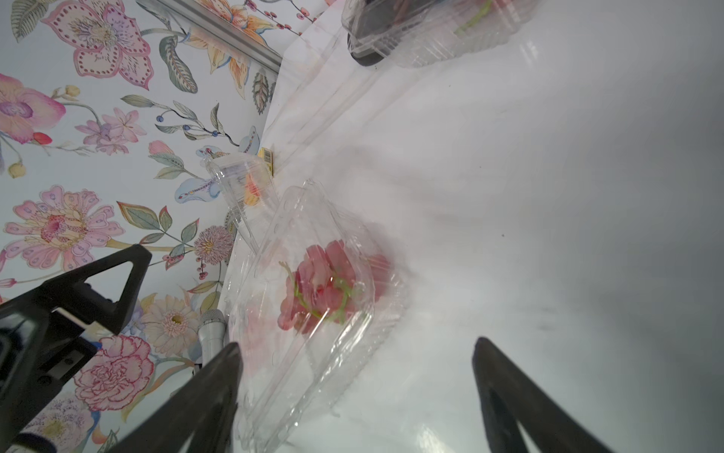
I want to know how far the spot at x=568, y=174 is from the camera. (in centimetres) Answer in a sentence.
Judging by eye, the spot at x=568, y=174 is 12.5 cm from the camera.

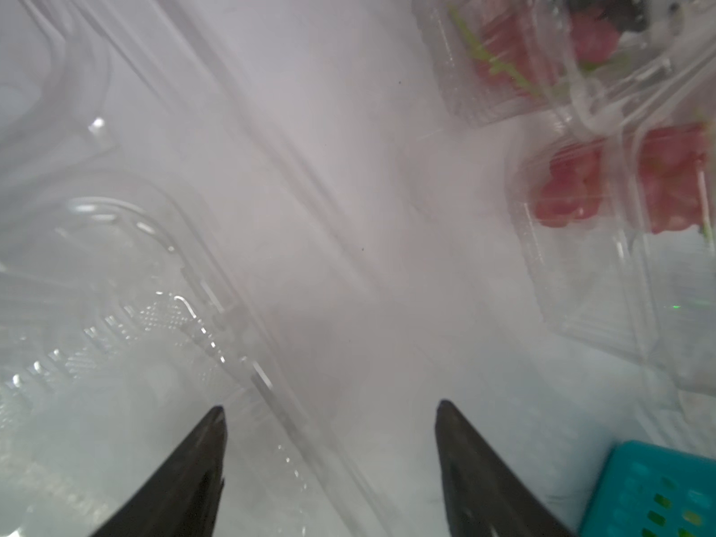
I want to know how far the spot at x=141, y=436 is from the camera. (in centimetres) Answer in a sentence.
Judging by eye, the spot at x=141, y=436 is 9.5 cm from the camera.

